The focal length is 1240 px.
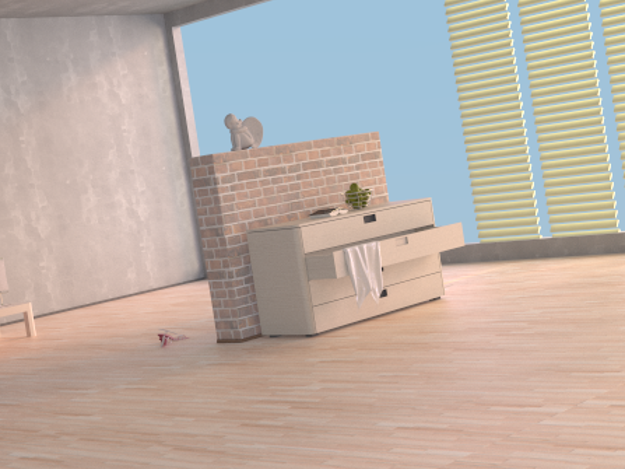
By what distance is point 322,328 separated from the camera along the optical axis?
6704 mm

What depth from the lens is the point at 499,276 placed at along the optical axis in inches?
321

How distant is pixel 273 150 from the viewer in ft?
23.5

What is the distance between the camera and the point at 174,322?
329 inches

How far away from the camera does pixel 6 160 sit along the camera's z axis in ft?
33.1

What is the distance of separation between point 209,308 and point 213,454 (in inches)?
184

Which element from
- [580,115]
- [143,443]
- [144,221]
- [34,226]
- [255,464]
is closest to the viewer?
[255,464]

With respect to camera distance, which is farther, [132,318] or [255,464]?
[132,318]

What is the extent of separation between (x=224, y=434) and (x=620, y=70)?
4.78 meters

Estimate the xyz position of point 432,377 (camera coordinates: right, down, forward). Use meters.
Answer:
(0.49, 0.58, 5.03)

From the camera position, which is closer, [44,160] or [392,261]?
[392,261]

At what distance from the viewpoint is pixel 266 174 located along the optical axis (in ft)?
23.3

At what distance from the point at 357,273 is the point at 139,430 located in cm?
205

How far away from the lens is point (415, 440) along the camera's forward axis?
4010 millimetres

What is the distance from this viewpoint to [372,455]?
3894 millimetres

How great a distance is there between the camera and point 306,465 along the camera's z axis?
3.90m

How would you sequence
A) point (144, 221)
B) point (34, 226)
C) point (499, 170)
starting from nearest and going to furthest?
point (499, 170), point (34, 226), point (144, 221)

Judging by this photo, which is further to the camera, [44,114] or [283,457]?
[44,114]

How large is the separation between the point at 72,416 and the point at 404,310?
2434 mm

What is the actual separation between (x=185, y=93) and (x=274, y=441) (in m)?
7.42

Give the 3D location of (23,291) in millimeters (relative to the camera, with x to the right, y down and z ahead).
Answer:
(-2363, 467, 10123)

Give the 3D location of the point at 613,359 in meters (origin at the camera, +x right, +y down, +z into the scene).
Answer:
(1.17, 0.48, 4.84)

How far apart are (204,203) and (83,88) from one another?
4.13 meters
